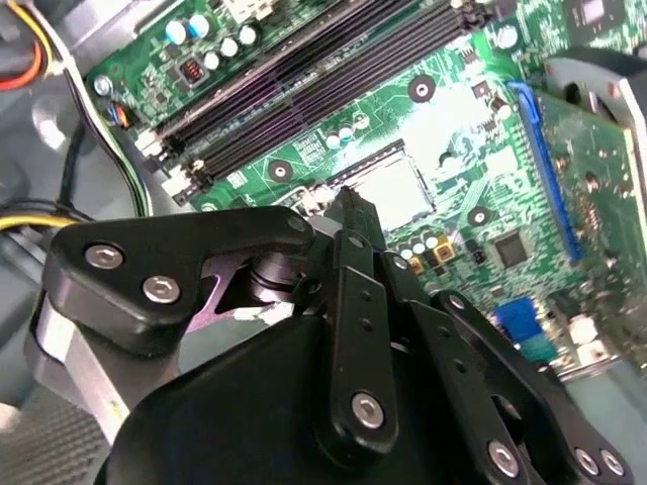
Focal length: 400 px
Please report the distance between the lens and the cpu at pixel <393, 188>. No need to be exact. Answer: 0.20 m
Estimate how far the surface at <298, 75> lies from the cpu at pixel <393, 188> in the physical scene. No need to be exact. Answer: 0.07 m
How much distance separates the camera from the surface at <383, 317>? No need to be exact. Answer: 0.09 m
